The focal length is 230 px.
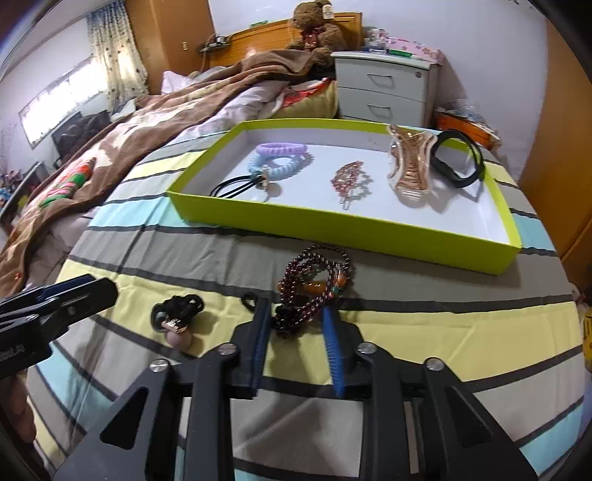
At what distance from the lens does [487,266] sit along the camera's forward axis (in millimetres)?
115

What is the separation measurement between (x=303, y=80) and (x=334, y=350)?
108.0cm

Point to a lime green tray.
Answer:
(333, 224)

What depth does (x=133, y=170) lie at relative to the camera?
0.309 metres

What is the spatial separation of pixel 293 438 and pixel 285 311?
0.231 feet

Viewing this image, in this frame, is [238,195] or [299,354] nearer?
[299,354]

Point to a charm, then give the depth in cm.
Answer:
(177, 310), 12.1 cm

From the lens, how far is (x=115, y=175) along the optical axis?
42.7cm

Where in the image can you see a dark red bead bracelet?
(315, 285)

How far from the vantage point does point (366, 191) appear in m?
0.184

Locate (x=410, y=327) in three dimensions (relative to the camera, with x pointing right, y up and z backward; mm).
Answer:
(66, -45, -113)

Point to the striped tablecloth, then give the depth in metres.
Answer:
(425, 326), 0.111 metres

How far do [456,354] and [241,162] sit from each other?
263mm

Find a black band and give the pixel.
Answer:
(459, 158)

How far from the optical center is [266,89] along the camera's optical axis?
68.0 cm

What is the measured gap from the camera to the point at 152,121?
75.4 centimetres

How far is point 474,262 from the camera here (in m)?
0.118

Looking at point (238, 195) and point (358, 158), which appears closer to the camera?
point (238, 195)

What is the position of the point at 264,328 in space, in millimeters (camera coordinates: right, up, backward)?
(-13, -35, -95)

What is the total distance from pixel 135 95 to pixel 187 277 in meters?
2.787

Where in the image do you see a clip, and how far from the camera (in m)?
(347,177), 0.189 m

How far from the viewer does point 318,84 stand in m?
0.806

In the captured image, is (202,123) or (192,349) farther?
(202,123)
